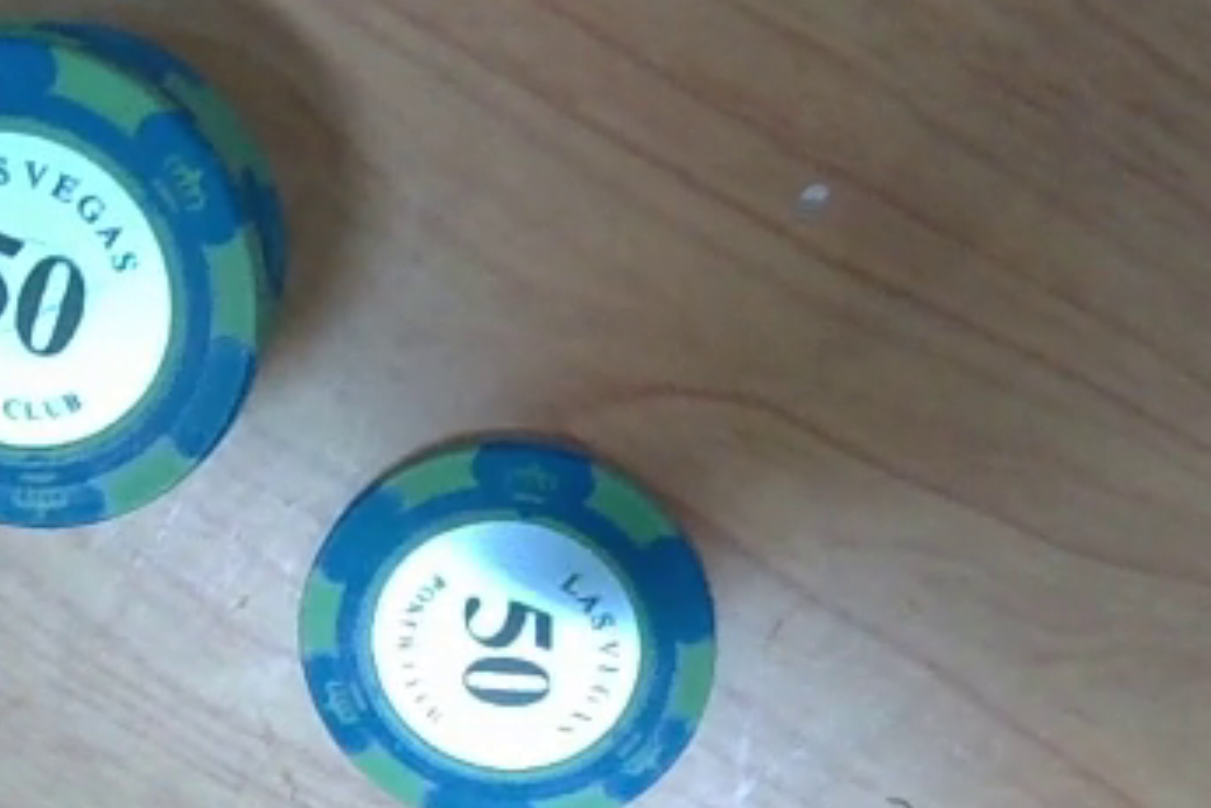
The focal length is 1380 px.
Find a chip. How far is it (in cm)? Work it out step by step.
Pixel: (509, 613)
Endpoints: (302, 634), (712, 634)
Span in the image = 712 - 302 = 410 px
Actual span ≈ 3.9 cm
Distance from the camera = focal length * actual span / span in the image = 1380 * 3.9 / 410 = 13.1 cm
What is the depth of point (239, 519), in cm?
13.2
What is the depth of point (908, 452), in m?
0.13
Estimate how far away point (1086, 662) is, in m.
0.13
